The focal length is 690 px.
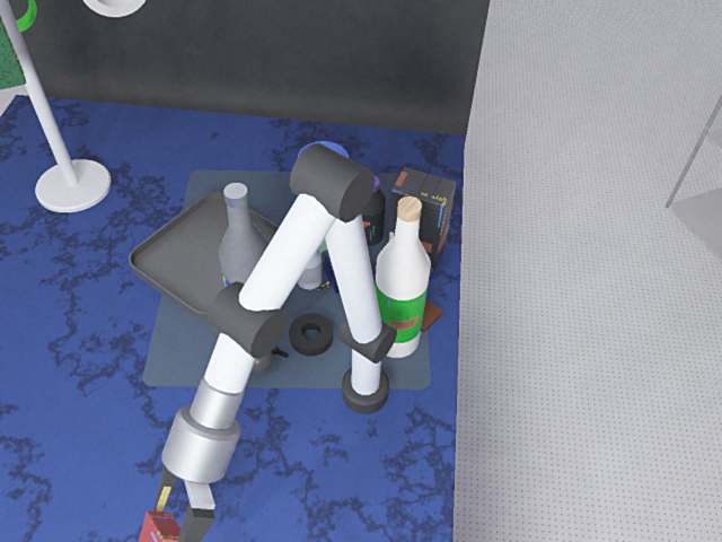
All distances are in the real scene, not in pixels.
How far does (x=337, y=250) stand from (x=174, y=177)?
744 mm

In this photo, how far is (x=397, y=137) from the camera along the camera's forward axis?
1436 millimetres

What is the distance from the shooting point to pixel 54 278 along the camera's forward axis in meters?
1.18

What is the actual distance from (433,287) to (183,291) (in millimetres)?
425

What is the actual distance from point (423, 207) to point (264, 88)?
0.59m

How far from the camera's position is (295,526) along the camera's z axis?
917 millimetres

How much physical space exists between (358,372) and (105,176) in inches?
26.91

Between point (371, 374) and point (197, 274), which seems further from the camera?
point (197, 274)

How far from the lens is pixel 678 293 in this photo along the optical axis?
1.97 m

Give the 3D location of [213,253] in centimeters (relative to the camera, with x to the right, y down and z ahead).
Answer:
(-26.0, -3.1, 121.5)

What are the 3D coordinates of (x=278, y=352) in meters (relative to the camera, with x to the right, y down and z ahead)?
(-0.130, 0.128, 1.080)

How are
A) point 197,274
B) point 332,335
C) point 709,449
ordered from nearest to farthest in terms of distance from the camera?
point 332,335 < point 197,274 < point 709,449

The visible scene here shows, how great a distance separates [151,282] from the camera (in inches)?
45.52

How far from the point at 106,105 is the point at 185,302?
587mm

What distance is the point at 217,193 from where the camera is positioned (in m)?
1.29

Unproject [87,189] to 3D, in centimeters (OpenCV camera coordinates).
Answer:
(-51.5, -15.4, 129.8)

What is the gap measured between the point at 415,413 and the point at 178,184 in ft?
2.14

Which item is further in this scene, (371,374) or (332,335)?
(332,335)

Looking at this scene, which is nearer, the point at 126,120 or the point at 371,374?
the point at 371,374

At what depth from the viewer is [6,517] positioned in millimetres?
917

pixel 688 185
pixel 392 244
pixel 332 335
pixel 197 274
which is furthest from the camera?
pixel 688 185

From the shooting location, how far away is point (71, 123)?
1441mm

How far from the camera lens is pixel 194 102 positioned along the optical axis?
5.092 ft
